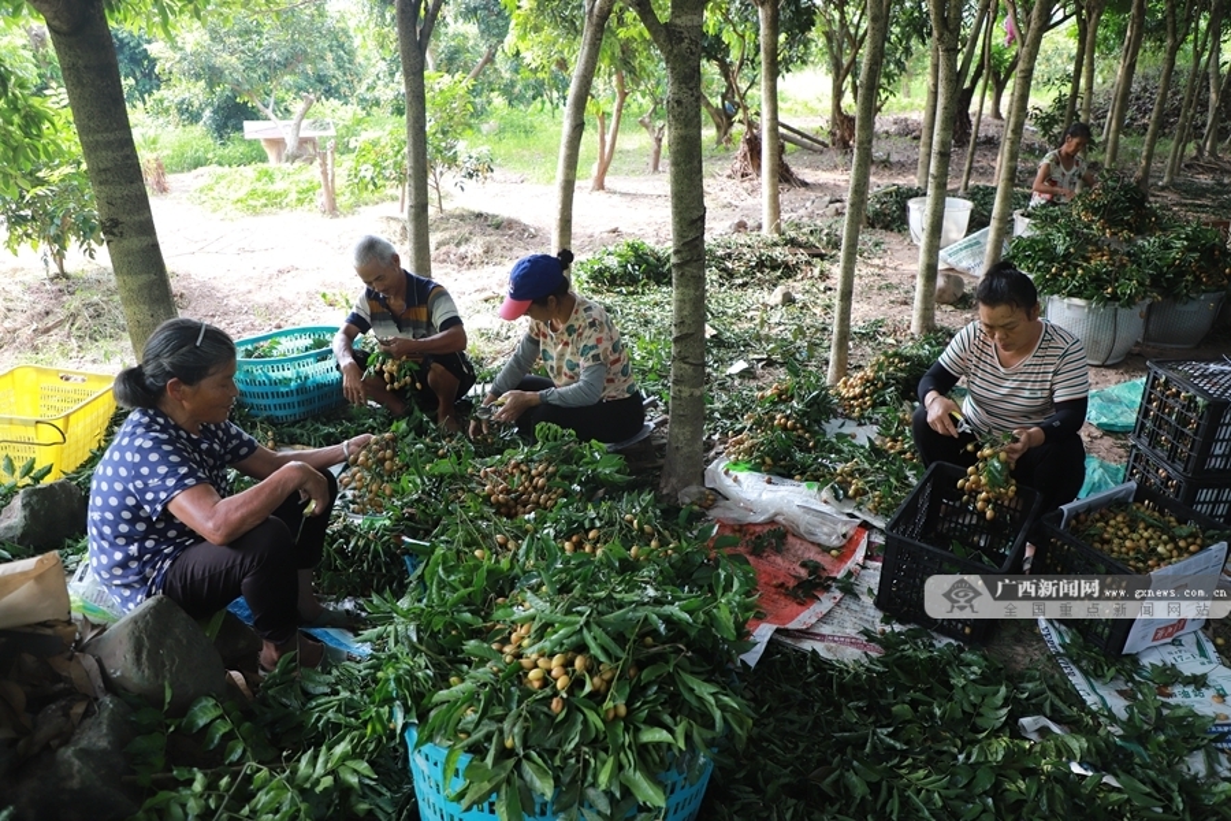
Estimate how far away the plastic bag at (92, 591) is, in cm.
282.2
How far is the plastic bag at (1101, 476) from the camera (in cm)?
433.2
